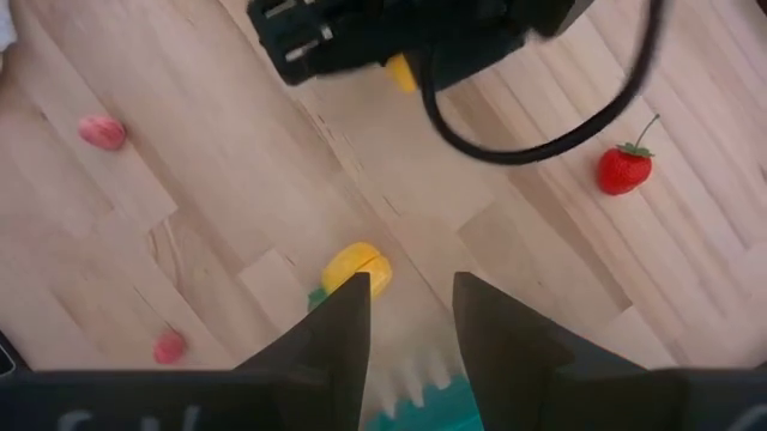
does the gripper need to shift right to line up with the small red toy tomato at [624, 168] Yes.
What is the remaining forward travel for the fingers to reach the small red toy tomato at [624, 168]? 21.8 centimetres.
